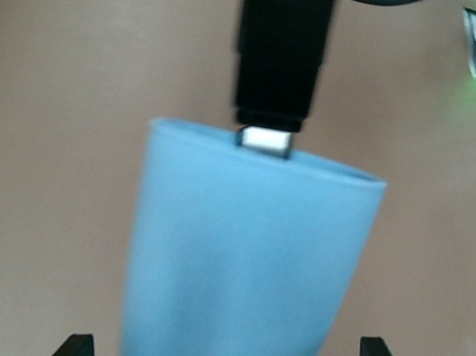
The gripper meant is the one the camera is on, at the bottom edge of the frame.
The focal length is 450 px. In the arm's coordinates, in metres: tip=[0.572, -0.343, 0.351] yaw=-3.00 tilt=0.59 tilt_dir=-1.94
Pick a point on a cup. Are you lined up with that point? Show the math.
Cup: pixel (231, 274)
Going straight down, the gripper lands at: (211, 348)
Error right in the picture ≈ 0.003 m
Error up in the picture ≈ 0.027 m
Picture right, in the arm's axes = (cos(yaw), sin(yaw)) = (cos(-3.00), sin(-3.00)) = (-0.990, -0.141)
Picture up, in the arm's axes = (-sin(yaw), cos(yaw)) = (0.141, -0.990)
Move = error right × picture right + error up × picture up = 0.003 × (-0.990, -0.141) + 0.027 × (0.141, -0.990) = (0.001, -0.027) m
Goal = tip + move = (0.572, -0.343) + (0.001, -0.027) = (0.573, -0.370) m
Length of the move = √(0.001² + (-0.027)²) = 0.027 m
Lined up (within 0.02 m)? 0.027 ≥ 0.02, so no
